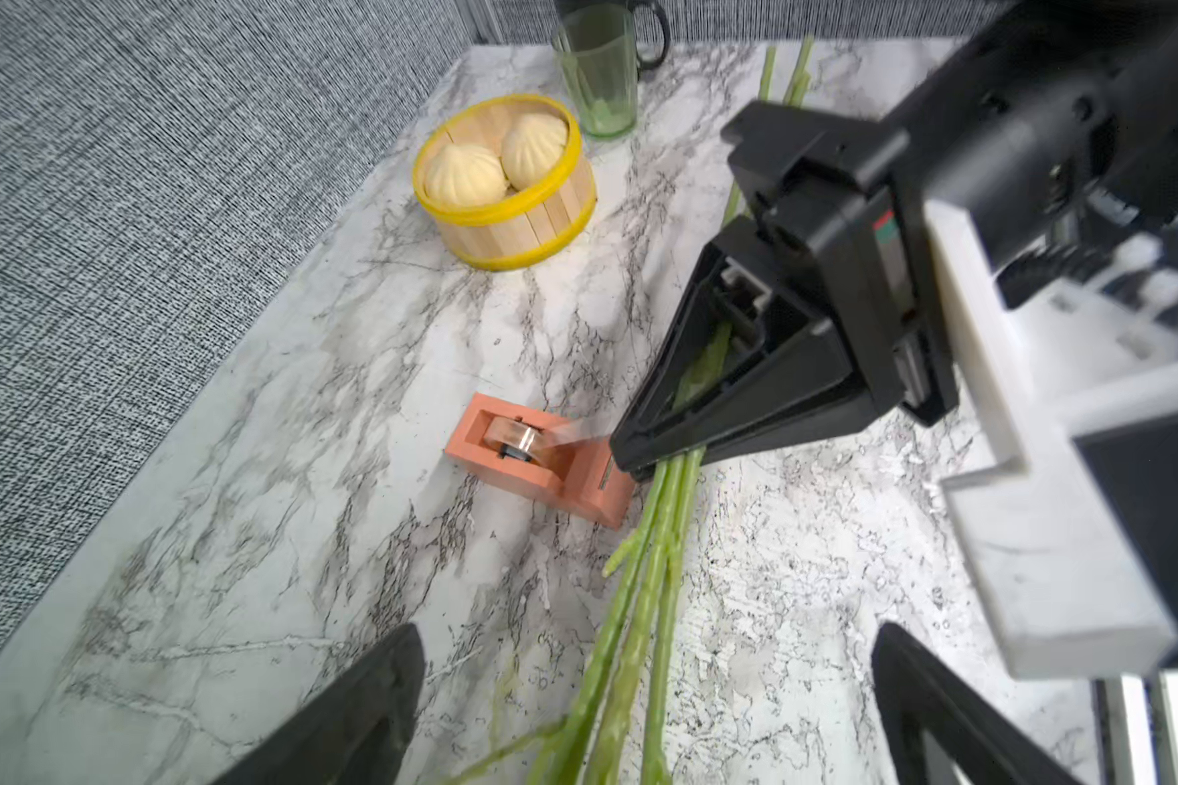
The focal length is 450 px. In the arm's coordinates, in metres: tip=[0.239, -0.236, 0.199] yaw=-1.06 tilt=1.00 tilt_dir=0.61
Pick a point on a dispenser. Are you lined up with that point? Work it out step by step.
Dispenser: at (534, 460)
Going straight down, the gripper lands at: (655, 651)
Error right in the image ≈ -0.088 m
Error up in the image ≈ 0.103 m
Image right, in the arm's axes = (cos(yaw), sin(yaw)) = (cos(-1.06), sin(-1.06)) = (0.489, -0.872)
Image up, in the arm's axes = (-sin(yaw), cos(yaw)) = (0.872, 0.489)
Move = error right × image right + error up × image up = -0.088 × (0.489, -0.872) + 0.103 × (0.872, 0.489) = (0.047, 0.127) m
Target = tip + move = (0.239, -0.236) + (0.047, 0.127) = (0.286, -0.109) m
Length of the move = √(0.047² + 0.127²) = 0.135 m
Lined up (within 0.02 m)? 0.135 ≥ 0.02, so no
